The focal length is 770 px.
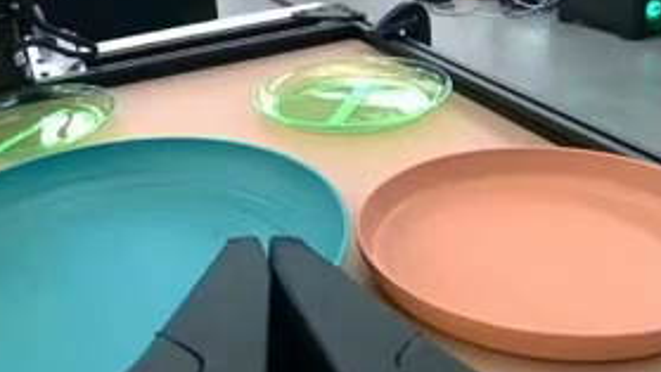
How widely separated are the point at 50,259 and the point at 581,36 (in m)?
3.381

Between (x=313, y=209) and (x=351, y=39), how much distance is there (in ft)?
1.324

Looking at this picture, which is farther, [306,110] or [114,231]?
[306,110]

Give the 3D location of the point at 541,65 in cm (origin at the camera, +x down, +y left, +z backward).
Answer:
(-49.0, -82.3, -325.6)

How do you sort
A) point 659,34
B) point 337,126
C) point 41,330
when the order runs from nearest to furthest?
point 41,330
point 337,126
point 659,34

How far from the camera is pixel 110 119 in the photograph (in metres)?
0.675

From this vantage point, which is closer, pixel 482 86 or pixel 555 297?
pixel 555 297

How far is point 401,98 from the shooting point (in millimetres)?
653

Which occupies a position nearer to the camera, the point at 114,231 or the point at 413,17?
the point at 114,231

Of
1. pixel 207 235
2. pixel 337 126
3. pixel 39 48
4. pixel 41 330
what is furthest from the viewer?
pixel 39 48

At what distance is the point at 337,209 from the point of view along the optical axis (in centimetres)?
45.5

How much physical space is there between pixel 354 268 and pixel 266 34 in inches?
18.19

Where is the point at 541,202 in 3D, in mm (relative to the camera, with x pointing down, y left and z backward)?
(10, -127, -508)

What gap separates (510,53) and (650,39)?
2.012 feet

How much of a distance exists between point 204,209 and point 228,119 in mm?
178

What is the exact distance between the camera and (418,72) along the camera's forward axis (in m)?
0.700

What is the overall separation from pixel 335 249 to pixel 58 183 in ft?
0.726

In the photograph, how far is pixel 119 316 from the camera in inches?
15.46

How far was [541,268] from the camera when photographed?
446 millimetres

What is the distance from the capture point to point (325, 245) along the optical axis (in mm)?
439

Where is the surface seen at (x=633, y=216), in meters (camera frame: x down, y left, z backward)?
(0.017, -0.171, -0.480)

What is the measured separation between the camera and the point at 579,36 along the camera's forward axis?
352.6cm

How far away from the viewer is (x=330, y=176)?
557 mm
